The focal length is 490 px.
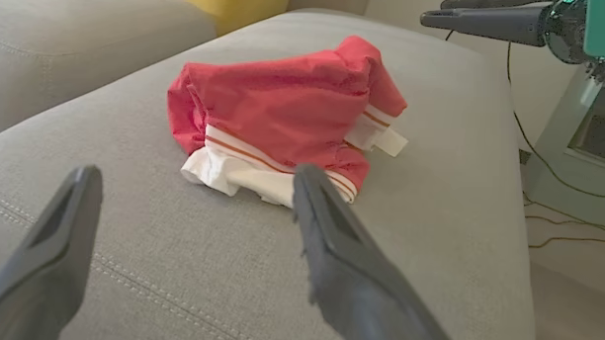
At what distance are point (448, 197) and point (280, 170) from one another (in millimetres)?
185

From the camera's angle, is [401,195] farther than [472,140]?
No

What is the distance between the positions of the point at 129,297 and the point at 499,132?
0.595m

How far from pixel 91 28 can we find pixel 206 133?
17.73 inches

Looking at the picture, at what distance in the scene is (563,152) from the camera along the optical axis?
4.447 ft

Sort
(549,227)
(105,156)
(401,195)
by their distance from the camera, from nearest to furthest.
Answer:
1. (105,156)
2. (401,195)
3. (549,227)

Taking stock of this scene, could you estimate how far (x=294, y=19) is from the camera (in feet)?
3.390

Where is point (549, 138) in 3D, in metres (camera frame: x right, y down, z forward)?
(0.636, -0.087, 1.398)

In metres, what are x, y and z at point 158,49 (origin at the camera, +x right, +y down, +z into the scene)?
(-0.267, -0.224, 0.864)

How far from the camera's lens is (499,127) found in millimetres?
782

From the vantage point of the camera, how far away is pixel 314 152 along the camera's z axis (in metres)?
0.453

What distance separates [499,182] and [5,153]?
0.540 m

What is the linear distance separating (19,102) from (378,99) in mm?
537

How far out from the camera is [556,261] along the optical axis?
1.177 metres

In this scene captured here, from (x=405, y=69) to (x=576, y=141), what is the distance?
70.9 centimetres

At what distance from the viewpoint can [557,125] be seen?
4.550 ft

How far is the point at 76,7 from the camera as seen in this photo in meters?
0.766

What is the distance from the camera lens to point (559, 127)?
1.376 m

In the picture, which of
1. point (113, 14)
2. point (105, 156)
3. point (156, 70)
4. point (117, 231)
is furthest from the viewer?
point (113, 14)

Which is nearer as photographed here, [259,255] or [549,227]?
[259,255]

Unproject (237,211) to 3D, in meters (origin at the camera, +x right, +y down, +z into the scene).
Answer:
(-0.055, 0.034, 0.411)

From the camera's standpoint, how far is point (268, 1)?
3.751ft

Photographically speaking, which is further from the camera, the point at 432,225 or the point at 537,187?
the point at 537,187
